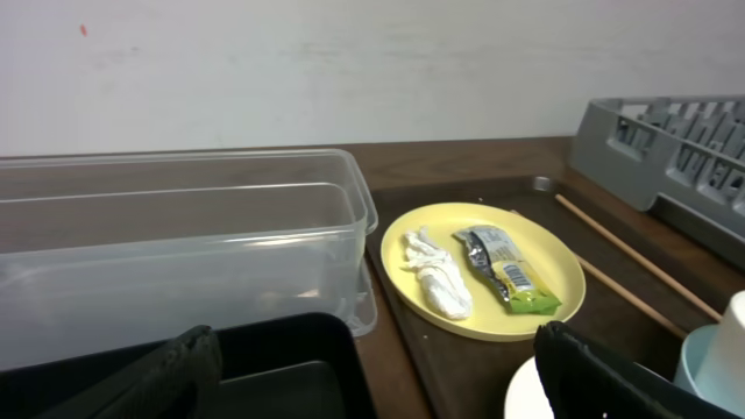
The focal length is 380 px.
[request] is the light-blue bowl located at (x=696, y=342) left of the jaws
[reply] no
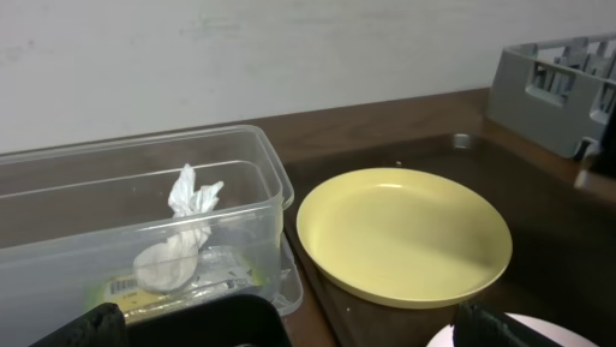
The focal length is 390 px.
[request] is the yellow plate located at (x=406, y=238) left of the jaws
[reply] no
